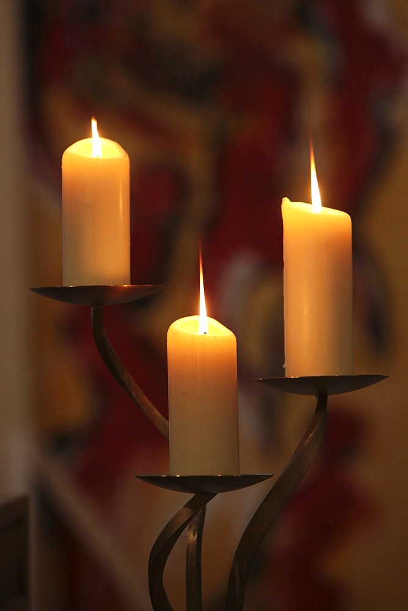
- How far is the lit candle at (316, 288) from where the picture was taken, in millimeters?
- 1009 mm
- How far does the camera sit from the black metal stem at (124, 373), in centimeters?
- 115.1 cm
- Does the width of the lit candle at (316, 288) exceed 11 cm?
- Nope
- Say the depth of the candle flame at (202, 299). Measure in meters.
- 1.052 m
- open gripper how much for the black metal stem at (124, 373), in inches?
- 0.5 in
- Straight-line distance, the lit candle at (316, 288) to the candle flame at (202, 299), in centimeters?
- 10.4 cm
